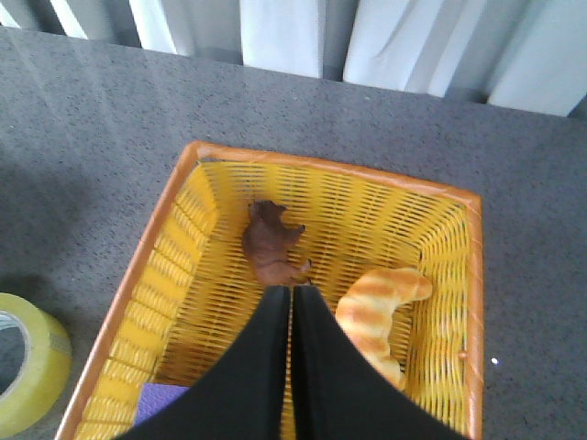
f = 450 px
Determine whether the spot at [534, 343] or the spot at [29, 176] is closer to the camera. the spot at [534, 343]
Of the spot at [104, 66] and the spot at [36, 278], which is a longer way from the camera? the spot at [104, 66]
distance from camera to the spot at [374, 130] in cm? about 53.9 cm
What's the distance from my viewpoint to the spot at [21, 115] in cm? about 52.8 cm
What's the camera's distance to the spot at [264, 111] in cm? about 55.3 cm
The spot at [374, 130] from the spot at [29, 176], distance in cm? about 38.9 cm
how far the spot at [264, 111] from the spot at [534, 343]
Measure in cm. about 37.9 cm
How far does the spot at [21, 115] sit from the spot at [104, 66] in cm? about 11.3 cm
